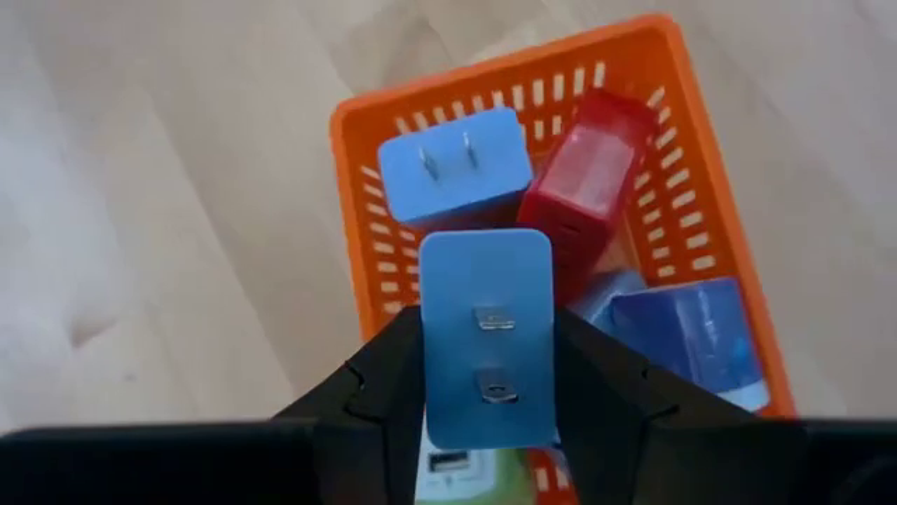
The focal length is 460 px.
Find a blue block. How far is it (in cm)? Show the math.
Location: (484, 267)
Edges: (483, 230), (493, 447)
Span in pixels = √((493 - 483)² + (447 - 230)²) = 217 px
Physical span ≈ 4.5 cm
Distance = focal length · physical span / span in pixels = 460 · 4.5 / 217 = 9.5 cm
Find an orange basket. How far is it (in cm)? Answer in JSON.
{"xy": [627, 56], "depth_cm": 14.4}
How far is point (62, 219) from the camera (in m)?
0.24
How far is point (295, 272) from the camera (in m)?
0.21
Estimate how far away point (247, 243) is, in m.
0.21
